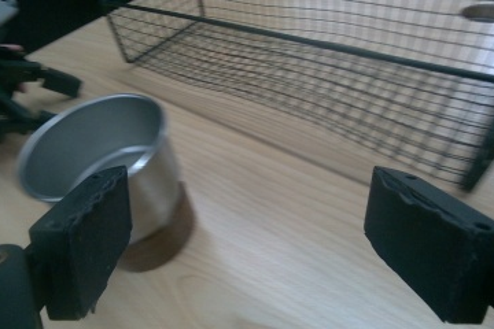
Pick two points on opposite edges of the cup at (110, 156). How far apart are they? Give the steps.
Real size ≈ 8.6 cm
Edges: (42, 125), (179, 188)
Size in the image = √((179 - 42)² + (188 - 125)²) = 151 px
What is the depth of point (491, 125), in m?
0.162
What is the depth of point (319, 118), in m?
0.253
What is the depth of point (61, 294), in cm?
6.4
